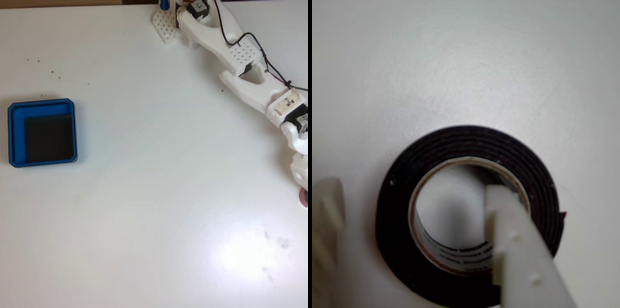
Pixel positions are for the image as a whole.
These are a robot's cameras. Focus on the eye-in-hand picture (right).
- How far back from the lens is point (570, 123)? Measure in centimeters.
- 16.2 centimeters
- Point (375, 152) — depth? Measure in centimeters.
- 13.6 centimeters
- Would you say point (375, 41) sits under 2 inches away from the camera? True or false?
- False
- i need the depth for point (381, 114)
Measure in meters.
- 0.136 meters
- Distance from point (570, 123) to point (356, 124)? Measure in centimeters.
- 20.1 centimeters
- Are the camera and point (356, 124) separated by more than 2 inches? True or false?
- True
